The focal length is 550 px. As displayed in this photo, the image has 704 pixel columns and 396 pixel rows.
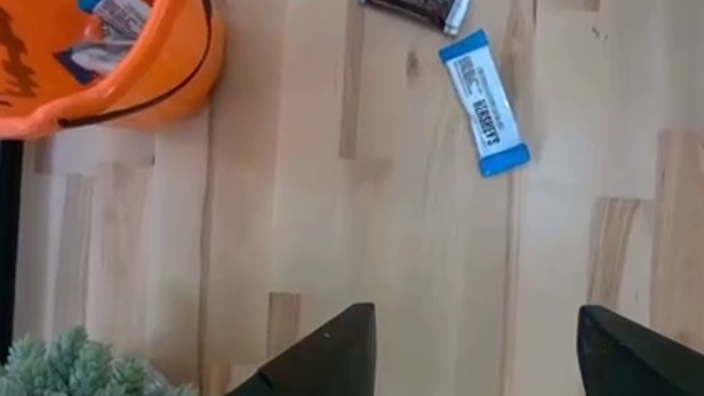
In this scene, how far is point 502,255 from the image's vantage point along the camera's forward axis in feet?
1.206

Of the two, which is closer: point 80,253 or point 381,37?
point 381,37

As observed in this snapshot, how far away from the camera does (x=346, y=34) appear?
0.398 m

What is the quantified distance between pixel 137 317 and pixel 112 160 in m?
0.114

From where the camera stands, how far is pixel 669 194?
0.351 metres

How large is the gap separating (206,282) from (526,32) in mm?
286

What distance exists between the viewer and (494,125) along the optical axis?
0.362 metres

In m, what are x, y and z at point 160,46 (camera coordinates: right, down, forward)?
(-0.089, -0.071, 0.279)

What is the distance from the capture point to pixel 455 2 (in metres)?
0.379

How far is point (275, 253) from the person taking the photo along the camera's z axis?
395mm

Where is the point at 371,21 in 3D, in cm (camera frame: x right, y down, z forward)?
(1.5, -12.5, 39.6)

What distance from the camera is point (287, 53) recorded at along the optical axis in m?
0.404

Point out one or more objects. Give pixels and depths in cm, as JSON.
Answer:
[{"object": "plant", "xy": [54, 381], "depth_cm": 31.4}]

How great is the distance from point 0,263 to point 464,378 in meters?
0.335

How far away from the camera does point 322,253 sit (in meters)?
0.390

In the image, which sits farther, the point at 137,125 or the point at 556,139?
the point at 137,125

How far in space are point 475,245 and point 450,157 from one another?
0.064 m
